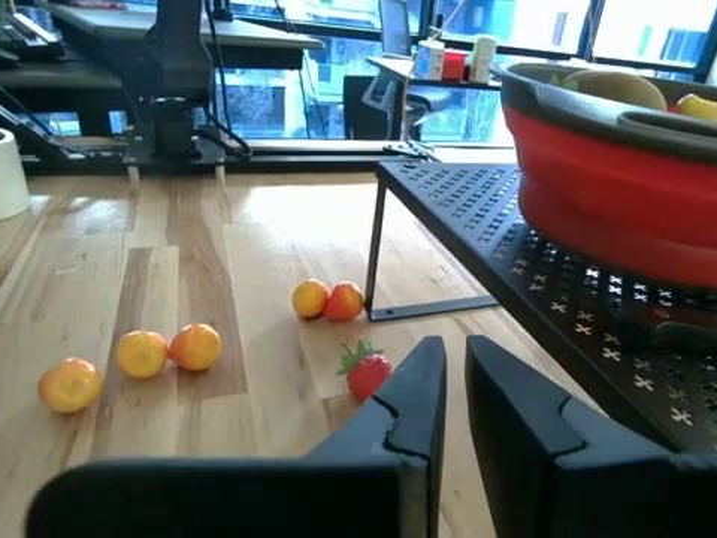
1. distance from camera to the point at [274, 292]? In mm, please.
447 millimetres
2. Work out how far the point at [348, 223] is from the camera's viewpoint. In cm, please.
59.5 centimetres
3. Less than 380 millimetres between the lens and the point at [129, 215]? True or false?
false
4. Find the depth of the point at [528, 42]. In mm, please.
3630 millimetres
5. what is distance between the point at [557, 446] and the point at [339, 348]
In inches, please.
12.8 inches
